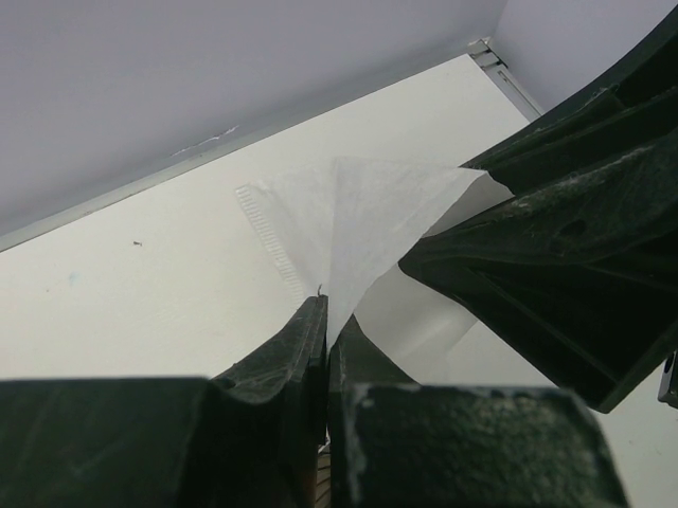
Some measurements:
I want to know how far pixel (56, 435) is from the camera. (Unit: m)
0.031 meters
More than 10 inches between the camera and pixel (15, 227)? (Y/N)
Y
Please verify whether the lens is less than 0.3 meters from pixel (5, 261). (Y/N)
N
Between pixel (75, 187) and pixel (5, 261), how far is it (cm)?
12.3 centimeters
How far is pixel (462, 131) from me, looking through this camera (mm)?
603 millimeters
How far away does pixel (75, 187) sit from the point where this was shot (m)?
0.541 meters
